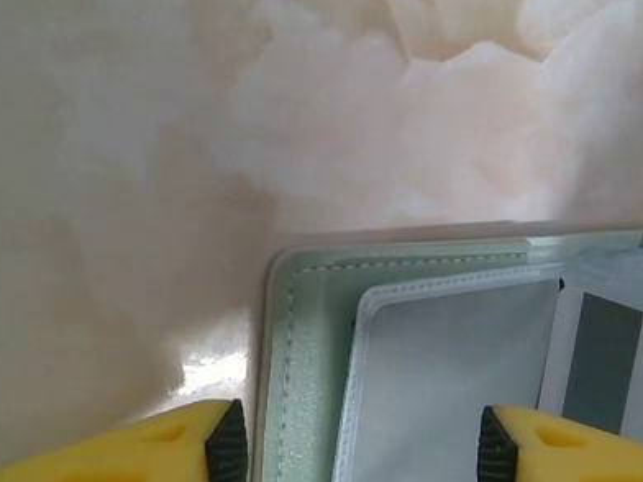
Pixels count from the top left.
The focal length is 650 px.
The estimated depth of the card holder near <284, 423> from the camera is 0.12 m.
The estimated depth of pixel <4, 387> from the camera is 0.09 m.
The estimated depth of pixel <478, 310> from the camera is 0.13 m.
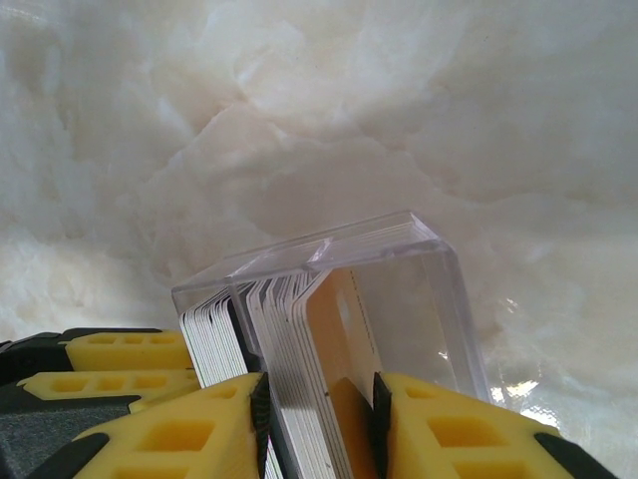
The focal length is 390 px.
The estimated depth of pixel <77, 173> from the camera is 0.22 m.
The estimated depth of pixel <186, 327> from the camera is 0.12 m.
The estimated depth of pixel <518, 144> from the camera is 0.12 m.
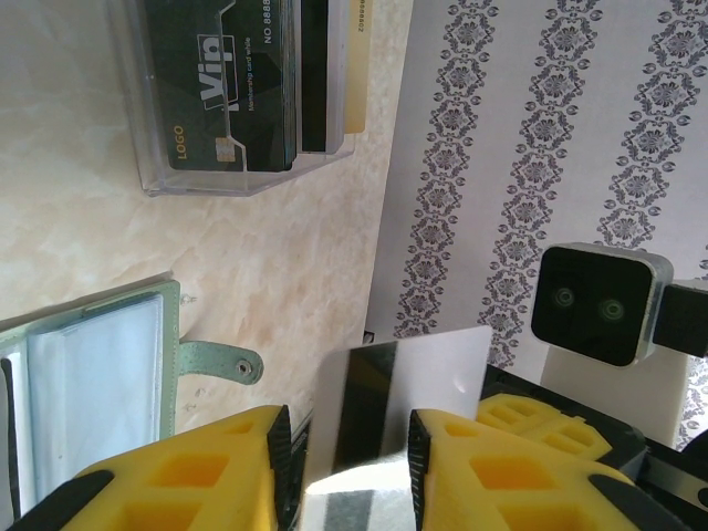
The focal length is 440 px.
The estimated depth of the grey credit card near <412, 371> from the camera is 0.09 m.
The estimated depth of pixel <325, 211> from the camera is 0.43 m.
The estimated depth of pixel <194, 270> from the camera is 0.25 m.
